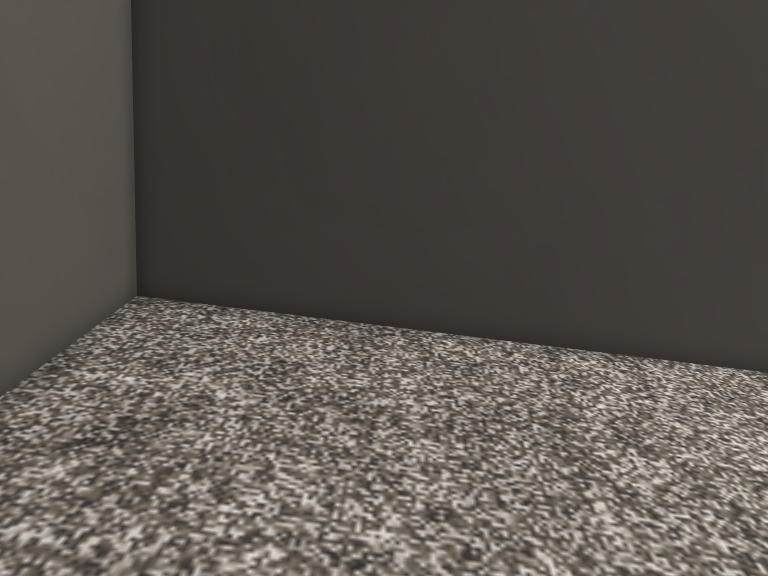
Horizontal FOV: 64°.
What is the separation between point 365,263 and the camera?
3.150 feet

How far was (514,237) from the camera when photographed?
0.934 m

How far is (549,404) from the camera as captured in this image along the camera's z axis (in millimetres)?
796

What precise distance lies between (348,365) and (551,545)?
376 millimetres

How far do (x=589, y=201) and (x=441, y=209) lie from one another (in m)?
0.218

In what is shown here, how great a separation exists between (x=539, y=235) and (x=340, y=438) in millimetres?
456

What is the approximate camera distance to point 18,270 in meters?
0.679

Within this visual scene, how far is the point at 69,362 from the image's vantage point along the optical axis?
2.507 ft

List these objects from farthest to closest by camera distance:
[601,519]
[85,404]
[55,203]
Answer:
[55,203]
[85,404]
[601,519]

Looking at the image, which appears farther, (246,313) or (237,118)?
(246,313)

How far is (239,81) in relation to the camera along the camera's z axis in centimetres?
88.6

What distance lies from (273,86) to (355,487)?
1.900 ft

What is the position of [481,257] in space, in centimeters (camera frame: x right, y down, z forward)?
(15.0, -4.7, 94.7)

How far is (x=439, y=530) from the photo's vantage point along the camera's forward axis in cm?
54.7

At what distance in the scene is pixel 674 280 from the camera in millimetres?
941

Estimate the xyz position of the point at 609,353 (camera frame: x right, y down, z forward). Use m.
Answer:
(0.360, 0.105, 0.984)

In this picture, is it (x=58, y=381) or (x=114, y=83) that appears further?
(x=114, y=83)

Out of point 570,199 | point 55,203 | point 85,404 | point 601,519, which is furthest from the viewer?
point 570,199

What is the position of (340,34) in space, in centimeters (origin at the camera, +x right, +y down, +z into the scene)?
(-6.1, -35.4, 85.9)

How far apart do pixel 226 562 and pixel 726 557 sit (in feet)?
1.437

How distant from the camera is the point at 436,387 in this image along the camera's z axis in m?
0.807

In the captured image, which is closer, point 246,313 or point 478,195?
point 478,195

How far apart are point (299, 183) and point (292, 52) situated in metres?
0.184
